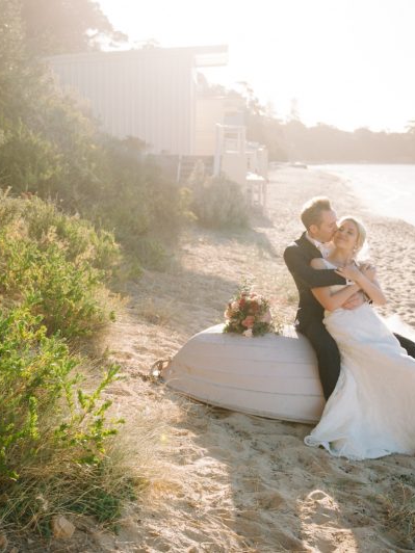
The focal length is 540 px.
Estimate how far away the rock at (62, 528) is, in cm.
235.5
